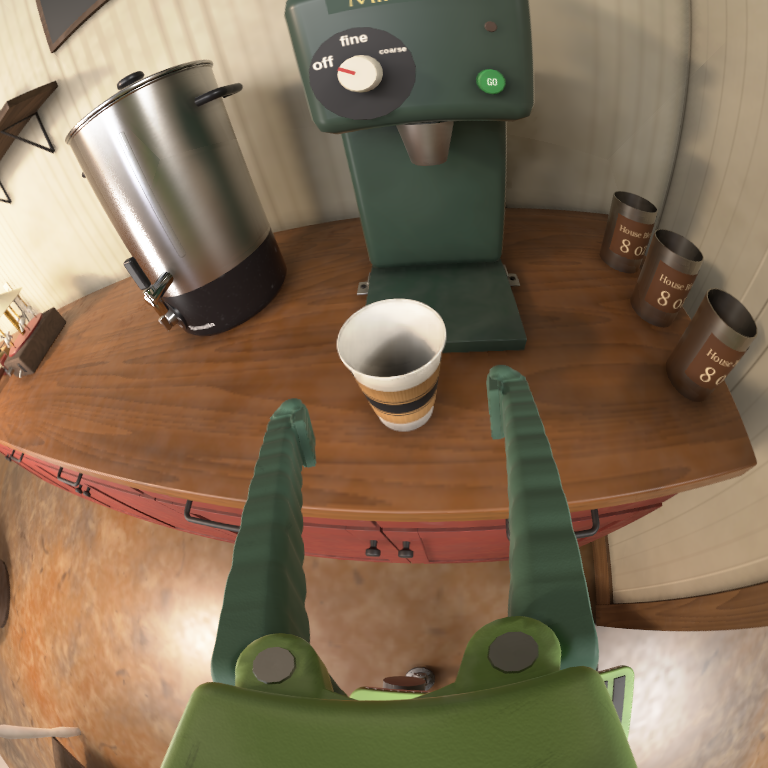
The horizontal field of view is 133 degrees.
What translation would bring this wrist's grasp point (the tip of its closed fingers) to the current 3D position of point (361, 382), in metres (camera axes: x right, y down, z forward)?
(-0.029, -0.019, 0.040)

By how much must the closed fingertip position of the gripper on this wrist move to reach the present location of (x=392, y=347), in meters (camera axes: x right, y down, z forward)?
(-0.002, -0.055, 0.100)

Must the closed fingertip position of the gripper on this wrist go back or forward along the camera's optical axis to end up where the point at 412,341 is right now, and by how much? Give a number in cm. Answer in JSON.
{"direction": "forward", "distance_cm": 9.0}

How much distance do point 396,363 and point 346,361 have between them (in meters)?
0.096

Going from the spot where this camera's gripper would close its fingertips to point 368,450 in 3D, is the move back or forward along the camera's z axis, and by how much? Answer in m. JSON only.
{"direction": "forward", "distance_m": 0.101}

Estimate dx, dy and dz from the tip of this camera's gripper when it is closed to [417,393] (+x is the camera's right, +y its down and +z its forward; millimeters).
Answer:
(17, -10, 41)

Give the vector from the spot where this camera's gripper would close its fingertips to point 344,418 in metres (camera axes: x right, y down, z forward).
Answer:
(-0.054, 0.020, 0.128)

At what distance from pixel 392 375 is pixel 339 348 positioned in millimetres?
102

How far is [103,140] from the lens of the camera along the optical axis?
8.25 inches

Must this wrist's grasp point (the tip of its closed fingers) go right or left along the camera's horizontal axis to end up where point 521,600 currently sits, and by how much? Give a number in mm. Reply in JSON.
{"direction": "right", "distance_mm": 20}

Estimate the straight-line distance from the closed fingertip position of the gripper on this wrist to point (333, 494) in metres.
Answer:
0.134

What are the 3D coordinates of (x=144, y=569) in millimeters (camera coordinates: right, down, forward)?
(-1120, 867, 1095)

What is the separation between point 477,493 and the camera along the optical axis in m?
0.289

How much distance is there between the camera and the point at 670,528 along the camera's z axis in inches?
20.97

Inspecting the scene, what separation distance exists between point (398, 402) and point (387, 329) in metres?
0.078

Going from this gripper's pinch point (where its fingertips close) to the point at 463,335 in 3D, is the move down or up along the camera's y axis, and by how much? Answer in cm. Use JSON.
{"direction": "up", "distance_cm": 7.5}

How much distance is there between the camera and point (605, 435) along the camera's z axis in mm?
295

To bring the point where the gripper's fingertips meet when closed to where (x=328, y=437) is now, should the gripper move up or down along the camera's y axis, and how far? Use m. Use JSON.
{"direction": "down", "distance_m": 0.039}

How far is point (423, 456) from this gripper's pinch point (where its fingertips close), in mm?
107

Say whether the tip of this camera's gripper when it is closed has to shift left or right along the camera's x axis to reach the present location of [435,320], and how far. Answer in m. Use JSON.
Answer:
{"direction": "right", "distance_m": 0.033}
